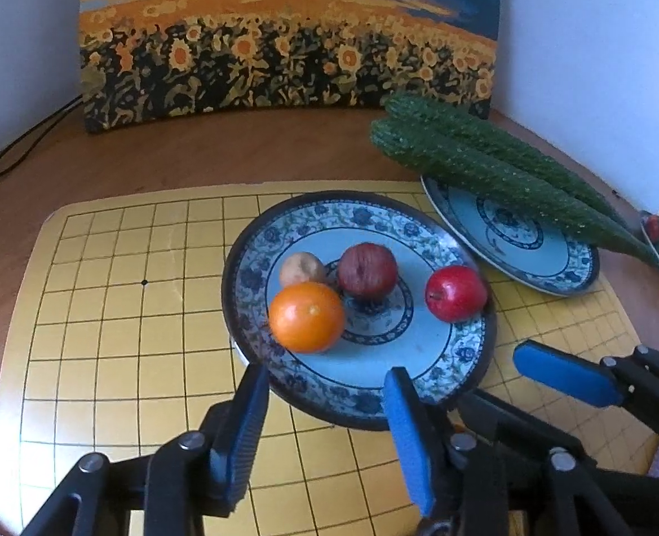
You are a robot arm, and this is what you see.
When you look at this photo, can you tell me which of the two, the spot at pixel (364, 80) or the spot at pixel (355, 207), is positioned farther away from the camera that took it? The spot at pixel (364, 80) is the more distant one.
need distance the spot at pixel (364, 80) to the spot at pixel (355, 207) That's roughly 20 cm.
Need depth of the spot at pixel (69, 213) from the camera. 19 cm or so.
Find the distance between the spot at pixel (438, 129) and the camera. Roughly 25 cm from the viewpoint.
distance from camera to the spot at pixel (506, 141)? The spot at pixel (506, 141) sits about 24 cm away.
